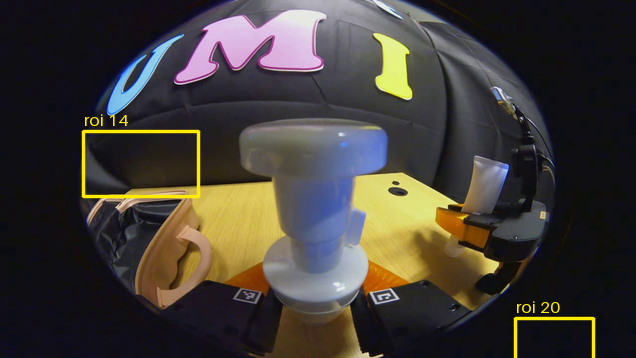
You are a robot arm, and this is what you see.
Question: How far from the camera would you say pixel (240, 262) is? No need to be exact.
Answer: approximately 17 centimetres

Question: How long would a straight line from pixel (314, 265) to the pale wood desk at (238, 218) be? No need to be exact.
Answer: approximately 26 centimetres

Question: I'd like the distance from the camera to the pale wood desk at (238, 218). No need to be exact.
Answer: approximately 27 centimetres

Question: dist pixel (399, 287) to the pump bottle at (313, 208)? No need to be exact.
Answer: approximately 8 centimetres

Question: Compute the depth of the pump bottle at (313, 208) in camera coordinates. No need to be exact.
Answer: approximately 5 centimetres

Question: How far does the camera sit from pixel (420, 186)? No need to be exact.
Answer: approximately 45 centimetres

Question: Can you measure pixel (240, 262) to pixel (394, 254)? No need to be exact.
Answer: approximately 22 centimetres

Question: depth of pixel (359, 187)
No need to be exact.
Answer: approximately 42 centimetres

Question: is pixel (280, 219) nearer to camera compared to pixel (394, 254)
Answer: yes

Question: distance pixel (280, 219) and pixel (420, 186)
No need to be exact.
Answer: approximately 51 centimetres

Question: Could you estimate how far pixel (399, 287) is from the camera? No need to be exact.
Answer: approximately 7 centimetres

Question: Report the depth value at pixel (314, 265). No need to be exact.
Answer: approximately 7 centimetres

